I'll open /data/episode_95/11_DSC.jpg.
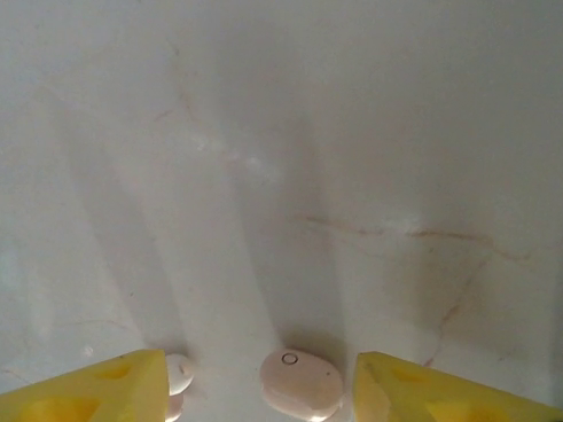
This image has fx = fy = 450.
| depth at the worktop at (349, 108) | 3 in |
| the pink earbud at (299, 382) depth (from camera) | 4 in |
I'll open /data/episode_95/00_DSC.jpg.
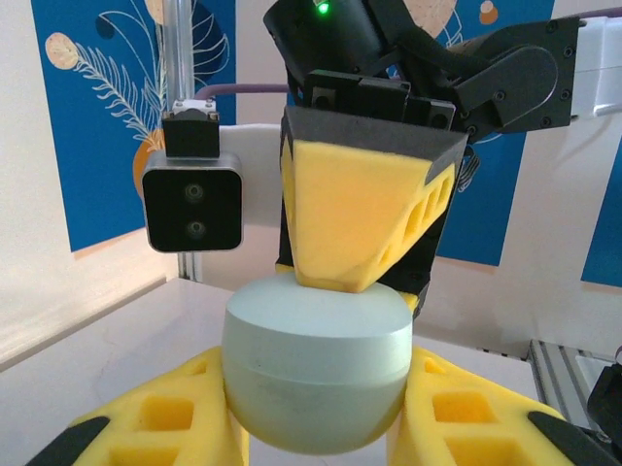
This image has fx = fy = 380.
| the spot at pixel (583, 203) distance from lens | 23 in |
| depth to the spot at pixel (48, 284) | 24 in |
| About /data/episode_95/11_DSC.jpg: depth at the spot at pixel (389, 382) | 3 in |
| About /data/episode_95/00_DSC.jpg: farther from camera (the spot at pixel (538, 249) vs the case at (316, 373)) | The spot at pixel (538, 249) |
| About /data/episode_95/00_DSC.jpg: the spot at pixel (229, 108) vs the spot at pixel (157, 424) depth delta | 28 in |
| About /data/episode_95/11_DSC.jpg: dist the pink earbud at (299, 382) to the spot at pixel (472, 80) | 3 in |
